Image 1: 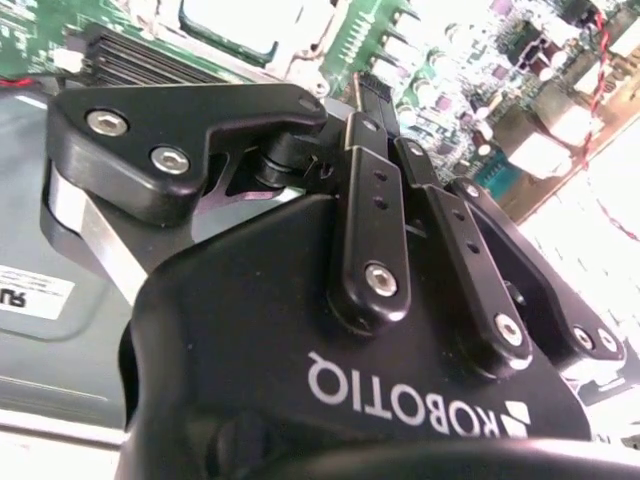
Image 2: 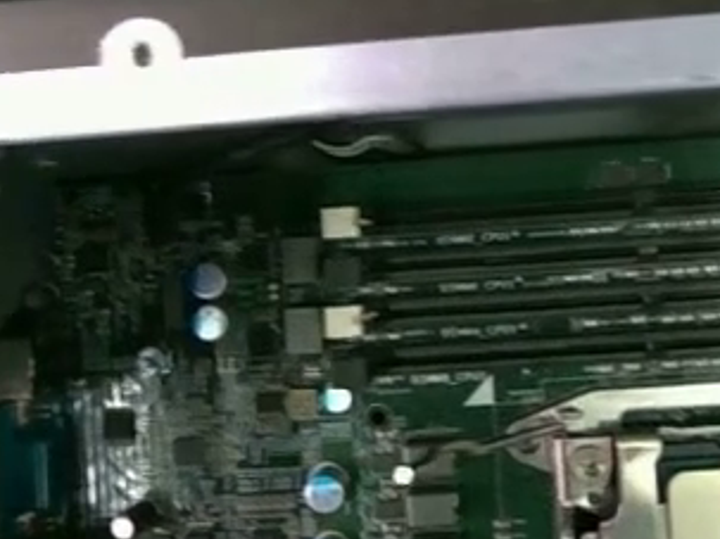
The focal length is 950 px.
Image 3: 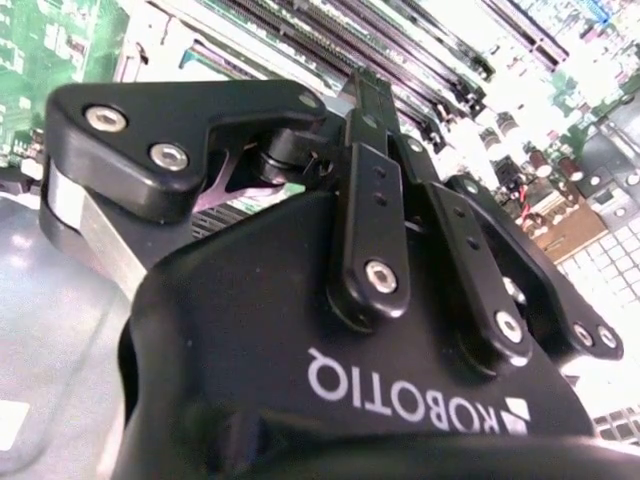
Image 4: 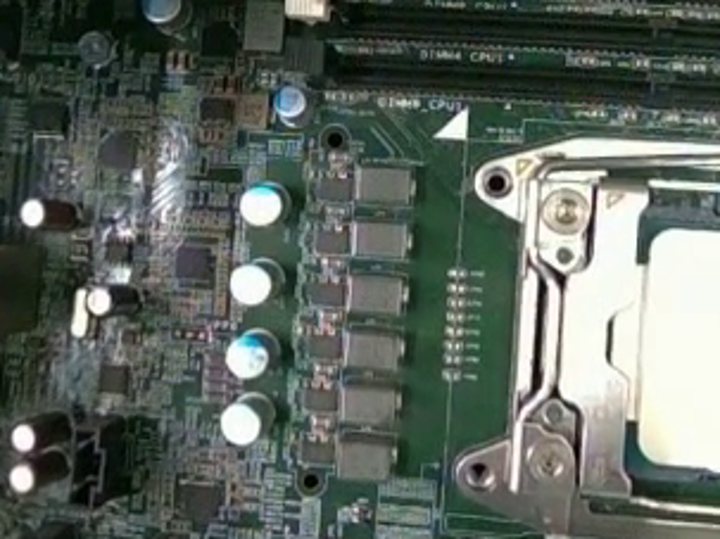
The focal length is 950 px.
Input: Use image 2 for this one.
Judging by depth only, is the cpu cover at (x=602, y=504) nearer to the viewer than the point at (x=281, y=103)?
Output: No.
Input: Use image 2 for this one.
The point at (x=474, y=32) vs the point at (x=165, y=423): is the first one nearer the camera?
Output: Yes.
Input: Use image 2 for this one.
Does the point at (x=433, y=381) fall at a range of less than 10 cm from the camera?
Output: No.
